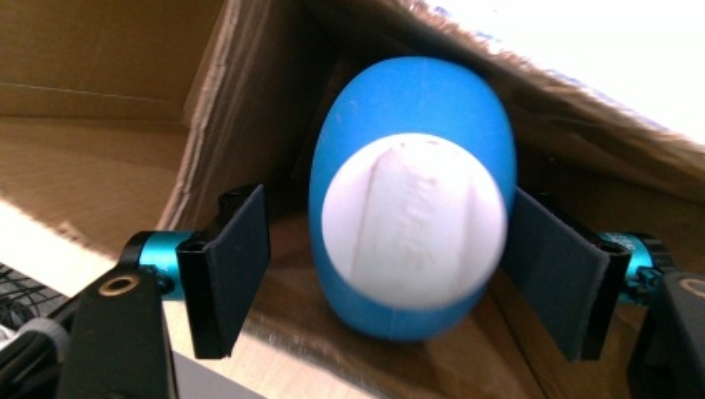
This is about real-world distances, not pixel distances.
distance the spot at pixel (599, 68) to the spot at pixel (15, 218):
48.4 centimetres.
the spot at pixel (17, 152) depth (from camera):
12.8 centimetres.
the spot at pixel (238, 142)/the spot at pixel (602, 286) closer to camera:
The spot at pixel (602, 286).
